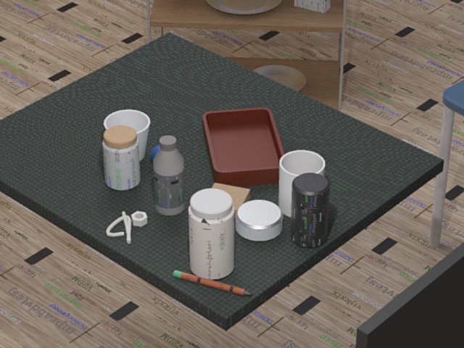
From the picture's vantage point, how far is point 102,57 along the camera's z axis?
4.262 metres

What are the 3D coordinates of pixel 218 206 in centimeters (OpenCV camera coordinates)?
(-2.2, 5.5, 221.7)

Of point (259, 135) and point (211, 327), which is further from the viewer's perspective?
point (211, 327)

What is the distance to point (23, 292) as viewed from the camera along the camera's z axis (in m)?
3.326

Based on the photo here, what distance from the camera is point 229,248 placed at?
2.261m

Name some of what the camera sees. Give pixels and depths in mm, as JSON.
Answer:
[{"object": "nut", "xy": [139, 219], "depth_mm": 2407}]

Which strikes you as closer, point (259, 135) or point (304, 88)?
point (259, 135)

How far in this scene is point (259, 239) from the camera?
7.769 feet

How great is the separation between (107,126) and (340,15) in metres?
1.469

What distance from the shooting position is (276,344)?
317.1 cm

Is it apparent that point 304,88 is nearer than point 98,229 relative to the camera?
No

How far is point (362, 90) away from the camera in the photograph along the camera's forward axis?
409.7 centimetres

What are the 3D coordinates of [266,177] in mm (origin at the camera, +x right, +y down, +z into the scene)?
(65, 6, 2507)

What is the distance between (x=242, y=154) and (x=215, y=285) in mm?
404

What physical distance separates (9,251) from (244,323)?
2.187 ft

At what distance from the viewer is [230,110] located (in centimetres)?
266.1

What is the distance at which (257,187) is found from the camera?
2.509m

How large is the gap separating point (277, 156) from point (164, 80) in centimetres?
37.1
